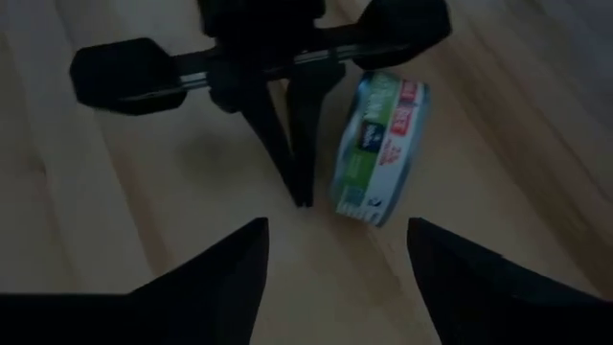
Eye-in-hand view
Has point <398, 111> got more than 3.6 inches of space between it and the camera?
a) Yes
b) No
a
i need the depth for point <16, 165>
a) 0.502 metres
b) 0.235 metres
b
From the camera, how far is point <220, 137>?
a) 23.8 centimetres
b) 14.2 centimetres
a
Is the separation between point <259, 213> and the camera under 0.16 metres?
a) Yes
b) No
b
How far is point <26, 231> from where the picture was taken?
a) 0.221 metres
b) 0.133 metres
a
